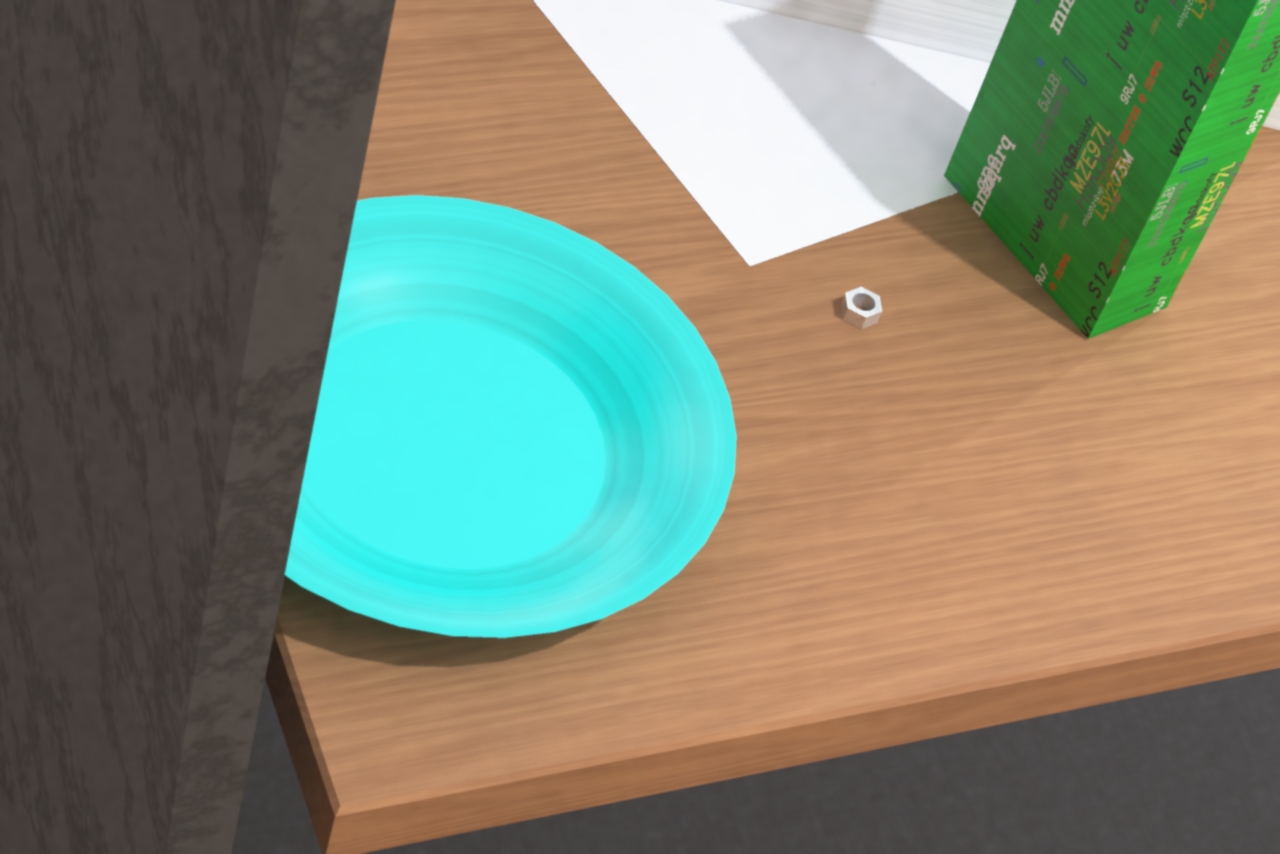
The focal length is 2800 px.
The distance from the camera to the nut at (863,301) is 40.0 inches.
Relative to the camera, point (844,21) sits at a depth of 43.7 inches.
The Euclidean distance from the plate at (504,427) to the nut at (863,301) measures 6.1 inches.
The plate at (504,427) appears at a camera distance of 37.0 inches.
